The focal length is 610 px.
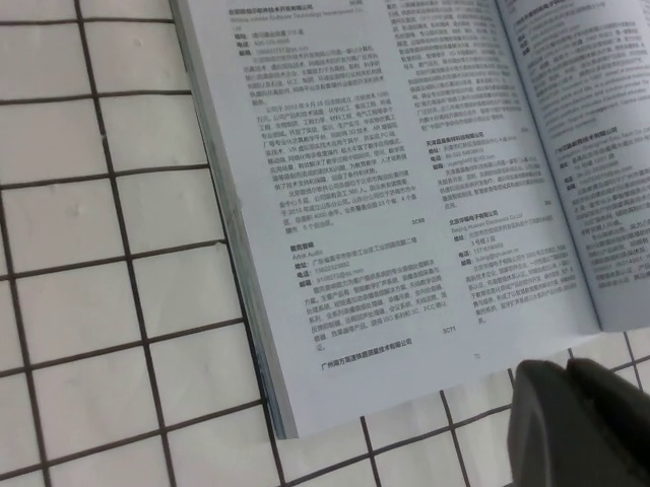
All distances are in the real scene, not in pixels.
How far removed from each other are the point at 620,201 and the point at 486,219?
0.07m

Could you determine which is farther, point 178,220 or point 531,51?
point 531,51

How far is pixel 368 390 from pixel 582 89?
0.712 feet

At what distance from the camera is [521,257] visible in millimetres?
375

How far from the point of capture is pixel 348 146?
13.90 inches

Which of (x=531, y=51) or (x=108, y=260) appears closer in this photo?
(x=108, y=260)

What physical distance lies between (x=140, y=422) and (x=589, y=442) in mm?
241

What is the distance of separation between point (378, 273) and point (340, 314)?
0.03 meters

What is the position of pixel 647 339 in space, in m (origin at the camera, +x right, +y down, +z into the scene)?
(0.215, 0.058, 0.407)

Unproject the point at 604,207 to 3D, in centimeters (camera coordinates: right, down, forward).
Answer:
(16.7, -2.6, 36.5)

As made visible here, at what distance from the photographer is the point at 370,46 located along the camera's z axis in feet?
1.23

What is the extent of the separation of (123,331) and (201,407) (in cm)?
5.2

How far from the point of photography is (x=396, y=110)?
0.37 metres

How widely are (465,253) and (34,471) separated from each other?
0.818ft

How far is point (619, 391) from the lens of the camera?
3.80 inches

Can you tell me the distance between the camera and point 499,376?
13.99 inches

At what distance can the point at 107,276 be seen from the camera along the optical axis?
0.30 m

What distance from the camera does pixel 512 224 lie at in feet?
1.24

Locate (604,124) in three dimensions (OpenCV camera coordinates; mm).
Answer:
(165, -74, 360)

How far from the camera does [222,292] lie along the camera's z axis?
0.32m

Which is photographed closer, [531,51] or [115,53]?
[115,53]
